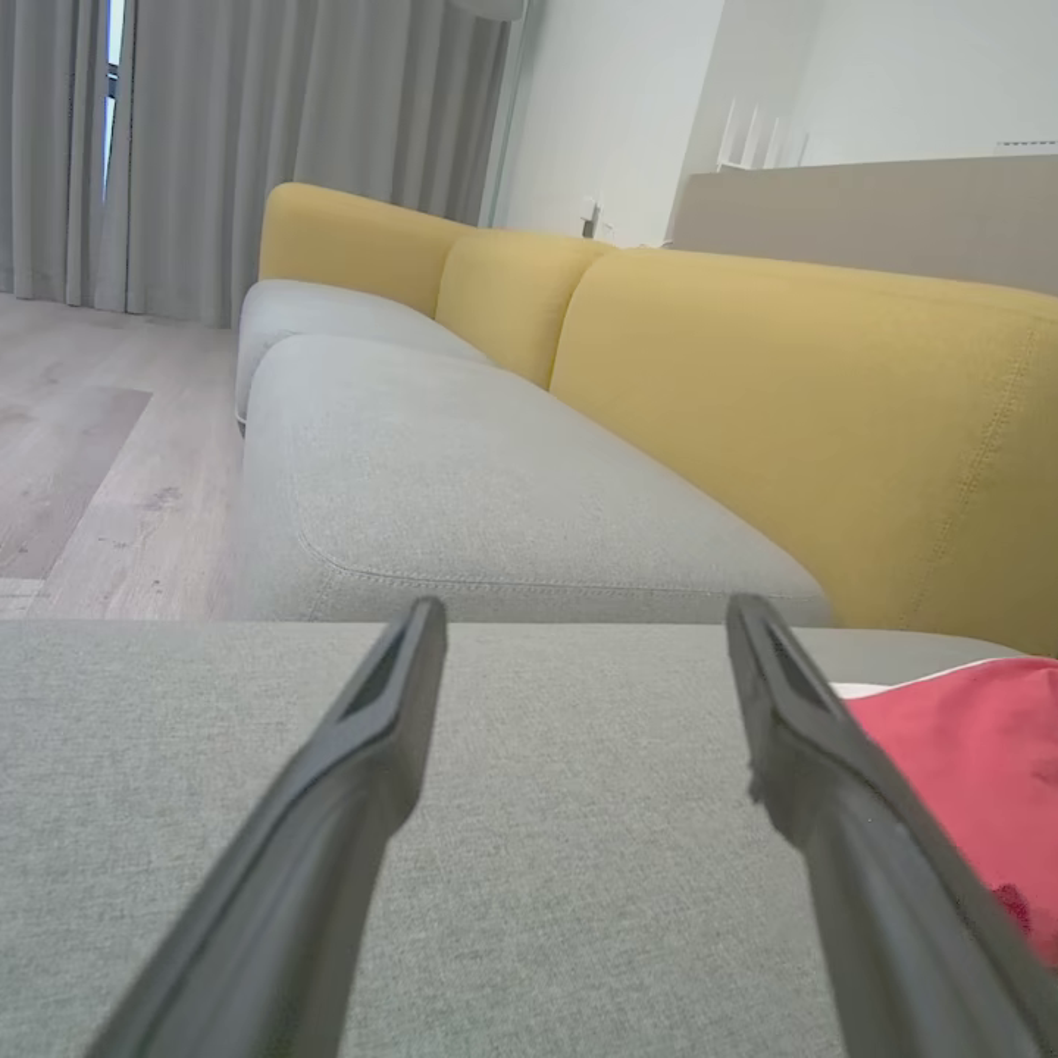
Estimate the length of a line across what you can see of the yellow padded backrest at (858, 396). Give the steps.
Actual size ≈ 40.7 cm
Endpoints: (829, 597), (876, 273)
Apparent size = √((876 - 829)² + (597 - 273)²) = 327 px
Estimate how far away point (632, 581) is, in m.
0.644
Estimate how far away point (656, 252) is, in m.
1.388
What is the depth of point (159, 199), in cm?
285.6
